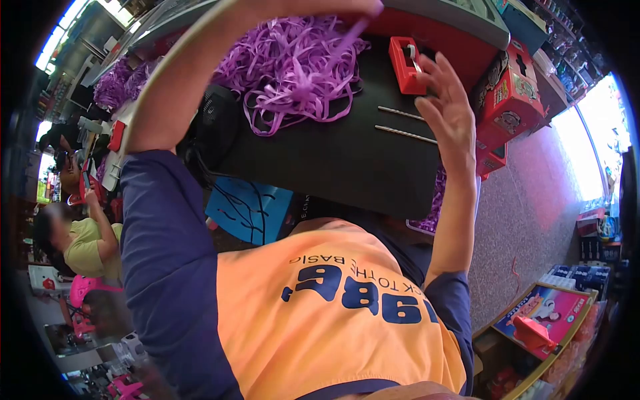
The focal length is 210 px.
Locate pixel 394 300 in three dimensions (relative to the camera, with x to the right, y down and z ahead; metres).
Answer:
(0.095, 0.138, 0.239)

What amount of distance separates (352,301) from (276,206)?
60.7 cm

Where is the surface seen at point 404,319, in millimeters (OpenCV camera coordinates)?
(100, 150, 208)

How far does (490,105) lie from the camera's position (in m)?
0.362

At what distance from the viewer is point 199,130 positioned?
398 millimetres

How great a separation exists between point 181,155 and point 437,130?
503mm

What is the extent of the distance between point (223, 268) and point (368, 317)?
15.9 cm

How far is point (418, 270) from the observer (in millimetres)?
575

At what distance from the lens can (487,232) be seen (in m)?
1.028

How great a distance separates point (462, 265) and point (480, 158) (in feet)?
1.659

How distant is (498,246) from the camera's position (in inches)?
40.17

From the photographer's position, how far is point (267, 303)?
0.556 ft

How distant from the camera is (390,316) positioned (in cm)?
21.3

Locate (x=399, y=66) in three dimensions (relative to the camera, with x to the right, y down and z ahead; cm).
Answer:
(17.4, -30.0, 37.2)

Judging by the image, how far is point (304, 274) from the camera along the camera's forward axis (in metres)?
0.224

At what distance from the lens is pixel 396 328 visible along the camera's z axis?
19.0 cm
